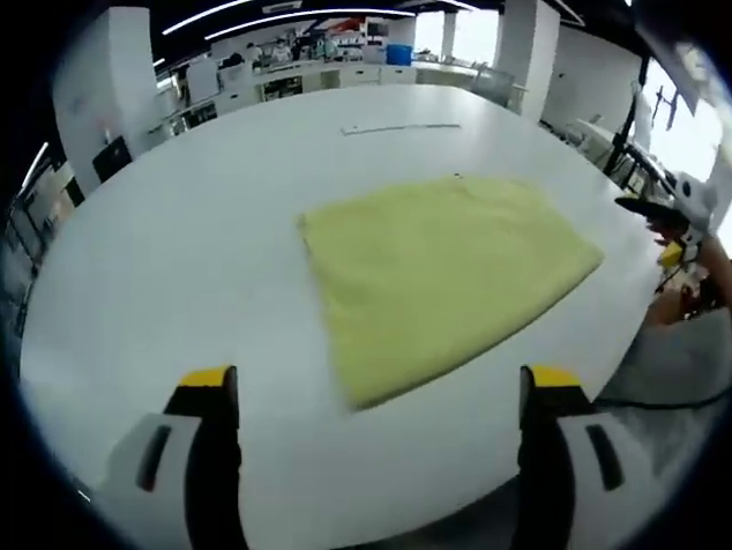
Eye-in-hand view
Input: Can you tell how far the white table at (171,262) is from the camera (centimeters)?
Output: 25.1 cm
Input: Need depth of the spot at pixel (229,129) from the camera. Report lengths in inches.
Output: 22.2 in
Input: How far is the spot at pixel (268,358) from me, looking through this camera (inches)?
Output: 7.2 in
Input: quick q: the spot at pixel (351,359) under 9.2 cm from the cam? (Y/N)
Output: N
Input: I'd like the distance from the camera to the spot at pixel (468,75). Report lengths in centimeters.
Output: 203.9 cm
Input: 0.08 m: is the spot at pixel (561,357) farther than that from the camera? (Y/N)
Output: Y
